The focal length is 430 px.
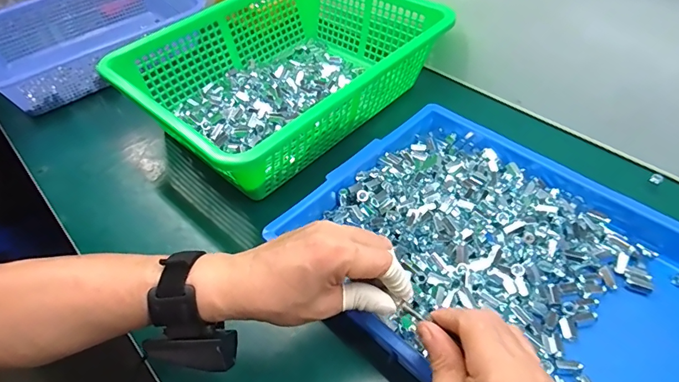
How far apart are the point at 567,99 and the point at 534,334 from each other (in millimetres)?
327

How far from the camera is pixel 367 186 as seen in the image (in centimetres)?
49.1

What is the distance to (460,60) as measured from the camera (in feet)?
2.15

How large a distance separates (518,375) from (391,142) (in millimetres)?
314

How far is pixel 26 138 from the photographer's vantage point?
2.053 feet

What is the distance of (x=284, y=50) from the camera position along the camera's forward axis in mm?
734

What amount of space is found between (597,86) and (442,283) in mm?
333

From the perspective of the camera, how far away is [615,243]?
1.462 feet

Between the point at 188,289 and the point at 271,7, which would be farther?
the point at 271,7

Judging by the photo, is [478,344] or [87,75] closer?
[478,344]

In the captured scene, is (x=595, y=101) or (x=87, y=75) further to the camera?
(x=87, y=75)

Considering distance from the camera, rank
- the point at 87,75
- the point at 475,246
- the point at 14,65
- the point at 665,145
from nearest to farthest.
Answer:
1. the point at 475,246
2. the point at 665,145
3. the point at 87,75
4. the point at 14,65

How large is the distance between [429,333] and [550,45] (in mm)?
436

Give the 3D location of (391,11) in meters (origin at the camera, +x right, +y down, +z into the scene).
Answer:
(0.075, -0.265, 0.643)

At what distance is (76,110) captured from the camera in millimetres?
674

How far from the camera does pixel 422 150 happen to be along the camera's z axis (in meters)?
0.54

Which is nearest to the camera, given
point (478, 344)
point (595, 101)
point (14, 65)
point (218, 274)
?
point (478, 344)

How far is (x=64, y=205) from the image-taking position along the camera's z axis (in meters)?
0.51

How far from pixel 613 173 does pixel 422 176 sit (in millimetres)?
237

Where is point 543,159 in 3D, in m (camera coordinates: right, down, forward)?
(0.232, -0.035, 0.506)

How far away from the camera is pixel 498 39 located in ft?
2.00

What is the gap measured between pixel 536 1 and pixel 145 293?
559 millimetres

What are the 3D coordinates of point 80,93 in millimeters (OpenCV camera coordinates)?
(-417, -157, 668)
